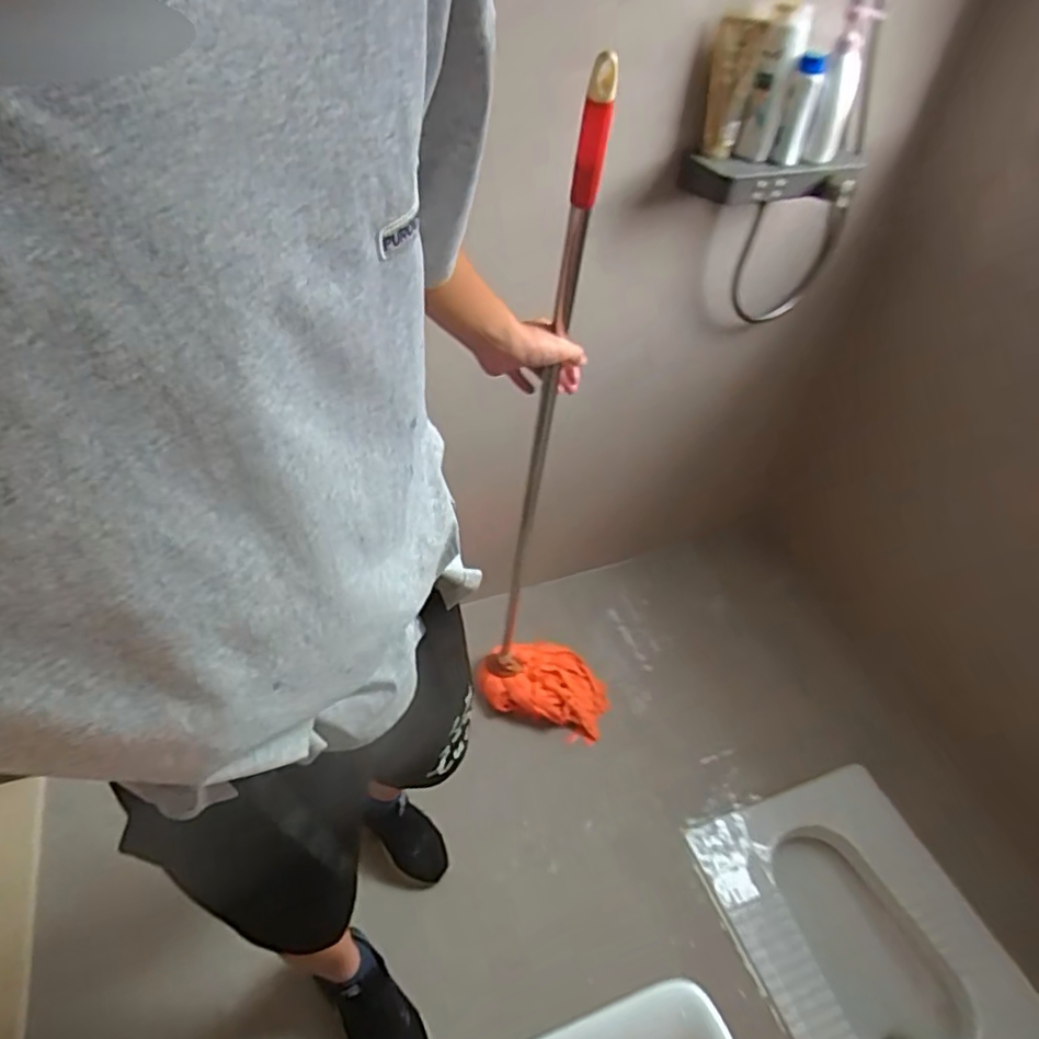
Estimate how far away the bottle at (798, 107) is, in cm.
111.9
